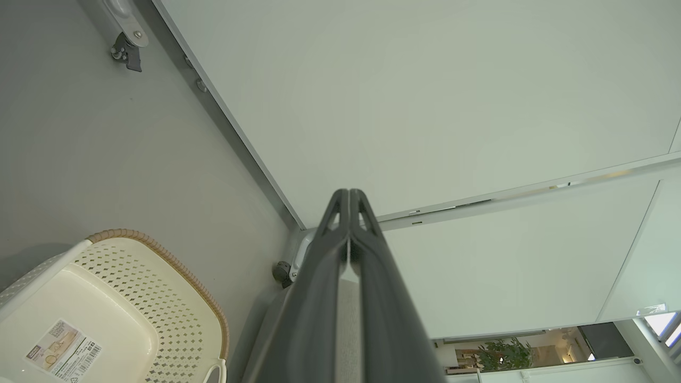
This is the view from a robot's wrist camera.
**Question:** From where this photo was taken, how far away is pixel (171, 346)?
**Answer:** 0.449 meters.

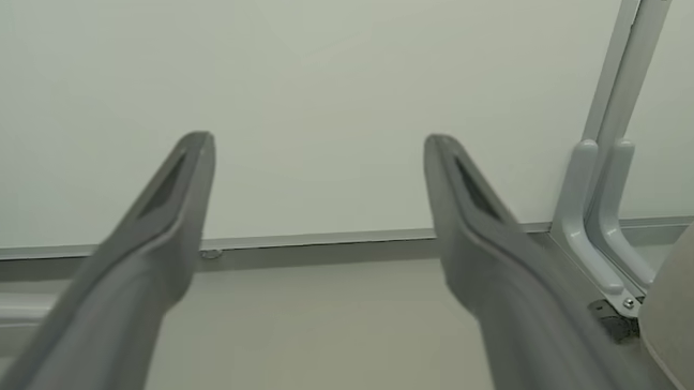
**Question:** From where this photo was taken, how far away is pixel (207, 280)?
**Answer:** 0.836 meters.

